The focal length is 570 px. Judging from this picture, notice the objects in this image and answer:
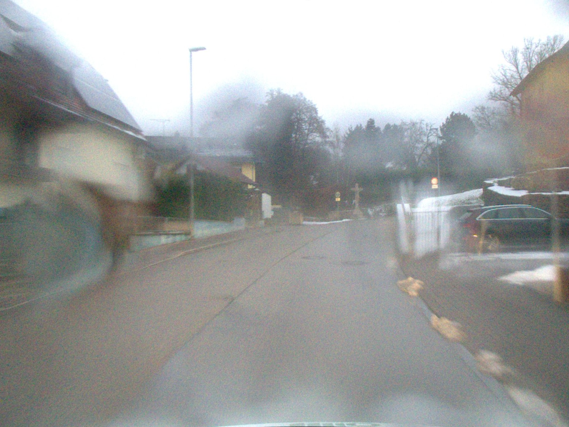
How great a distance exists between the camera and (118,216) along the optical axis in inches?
886

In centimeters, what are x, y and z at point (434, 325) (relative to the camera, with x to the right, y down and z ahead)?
(199, 142, 757)

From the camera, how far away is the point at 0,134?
16.6 m

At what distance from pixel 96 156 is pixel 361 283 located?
13676mm

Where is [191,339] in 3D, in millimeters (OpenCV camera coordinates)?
(-1085, 1402, 6745)

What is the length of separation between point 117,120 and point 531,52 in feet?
59.6

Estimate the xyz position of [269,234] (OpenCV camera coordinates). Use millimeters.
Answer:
(-802, 1063, 30805)

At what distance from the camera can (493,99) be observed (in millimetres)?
9168

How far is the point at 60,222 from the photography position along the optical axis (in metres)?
16.9

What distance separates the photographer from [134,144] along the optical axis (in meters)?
25.4

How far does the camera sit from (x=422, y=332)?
7.05 metres

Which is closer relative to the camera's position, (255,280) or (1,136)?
(255,280)

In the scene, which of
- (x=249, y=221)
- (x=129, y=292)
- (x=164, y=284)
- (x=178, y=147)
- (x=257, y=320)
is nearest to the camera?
(x=257, y=320)

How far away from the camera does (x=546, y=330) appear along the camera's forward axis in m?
6.94

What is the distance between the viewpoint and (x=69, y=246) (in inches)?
583

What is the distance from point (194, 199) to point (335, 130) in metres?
56.1

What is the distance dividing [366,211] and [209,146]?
62.9 ft

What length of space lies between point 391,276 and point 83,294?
254 inches

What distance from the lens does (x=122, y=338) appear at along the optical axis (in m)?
6.86

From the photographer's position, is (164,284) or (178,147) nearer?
(164,284)

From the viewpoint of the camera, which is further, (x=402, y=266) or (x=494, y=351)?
(x=402, y=266)

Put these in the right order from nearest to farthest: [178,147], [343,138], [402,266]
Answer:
[402,266] → [178,147] → [343,138]

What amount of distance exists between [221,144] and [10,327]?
59.1 metres
